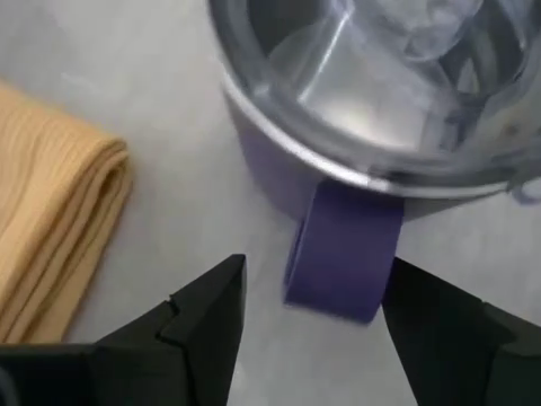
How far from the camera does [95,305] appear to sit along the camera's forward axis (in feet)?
0.56

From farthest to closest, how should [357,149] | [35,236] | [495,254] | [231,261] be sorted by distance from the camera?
[495,254], [35,236], [231,261], [357,149]

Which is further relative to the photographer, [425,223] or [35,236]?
[425,223]

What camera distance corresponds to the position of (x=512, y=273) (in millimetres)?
169

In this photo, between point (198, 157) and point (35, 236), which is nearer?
point (35, 236)

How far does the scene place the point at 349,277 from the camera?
8.7 cm

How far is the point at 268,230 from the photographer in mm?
174

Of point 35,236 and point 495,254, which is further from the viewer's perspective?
point 495,254

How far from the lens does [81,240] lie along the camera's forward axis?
15.7cm

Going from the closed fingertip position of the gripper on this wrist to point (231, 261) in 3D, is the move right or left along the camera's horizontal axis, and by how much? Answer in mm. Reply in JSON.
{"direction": "left", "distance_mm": 24}

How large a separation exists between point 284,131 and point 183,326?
42 mm

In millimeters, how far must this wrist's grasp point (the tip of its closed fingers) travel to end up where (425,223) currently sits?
90

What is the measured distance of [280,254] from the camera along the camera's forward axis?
0.17m

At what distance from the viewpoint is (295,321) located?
0.553 ft

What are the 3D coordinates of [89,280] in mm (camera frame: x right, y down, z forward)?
(-81, 35, 164)

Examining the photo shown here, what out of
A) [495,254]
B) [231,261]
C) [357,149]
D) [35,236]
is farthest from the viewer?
[495,254]

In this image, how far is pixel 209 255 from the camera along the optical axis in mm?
173

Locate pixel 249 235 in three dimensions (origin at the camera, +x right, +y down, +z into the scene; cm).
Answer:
(-1.0, 1.5, 17.4)

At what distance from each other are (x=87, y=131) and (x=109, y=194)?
28 millimetres

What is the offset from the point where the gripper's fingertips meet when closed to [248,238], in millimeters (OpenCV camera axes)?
(-23, -3, 65)

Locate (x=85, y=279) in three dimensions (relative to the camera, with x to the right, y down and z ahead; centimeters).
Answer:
(-8.1, 3.3, 16.1)

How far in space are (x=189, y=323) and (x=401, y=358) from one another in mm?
55

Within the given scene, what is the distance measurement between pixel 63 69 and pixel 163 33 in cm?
5.4

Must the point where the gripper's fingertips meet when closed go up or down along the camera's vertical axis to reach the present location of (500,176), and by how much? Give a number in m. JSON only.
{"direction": "up", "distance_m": 0.025}

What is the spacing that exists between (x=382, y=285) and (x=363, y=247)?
1.0 centimetres

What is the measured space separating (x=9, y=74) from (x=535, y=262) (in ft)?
0.91

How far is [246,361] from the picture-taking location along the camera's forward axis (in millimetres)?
167
